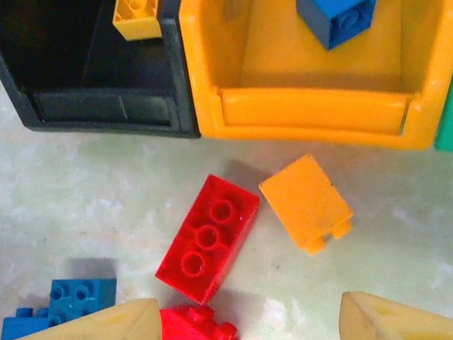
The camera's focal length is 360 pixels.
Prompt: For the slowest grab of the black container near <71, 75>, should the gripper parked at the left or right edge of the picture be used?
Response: Right

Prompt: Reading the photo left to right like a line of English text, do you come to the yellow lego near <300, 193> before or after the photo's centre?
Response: After

